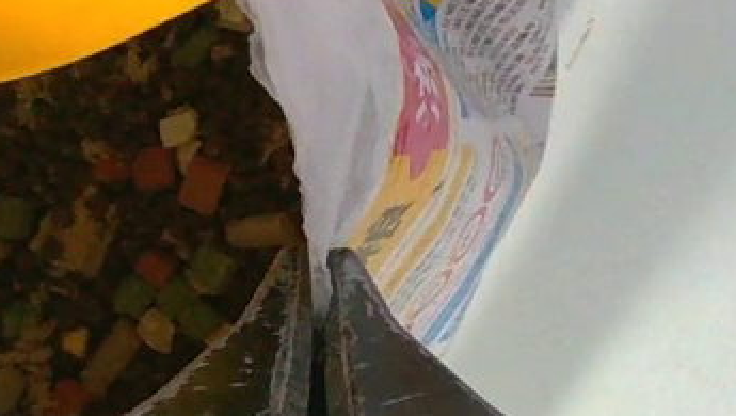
Depth comparison of the point at (150, 210) and the point at (528, 254): the farther is the point at (528, 254).
A straight line from the point at (318, 259) to the point at (596, 131) would be 13.1 inches long.
The distance from the camera to the point at (114, 20) is 5.3 inches.
Of the point at (596, 131) and the point at (318, 259), the lower depth value goes to the point at (318, 259).
The image puts the point at (338, 84) at a depth of 5.4 inches.
The z-distance from the camera to the point at (724, 154) is 17.7 inches.
As the crow flies, the point at (528, 254) to the point at (724, 154) is 4.2 inches.
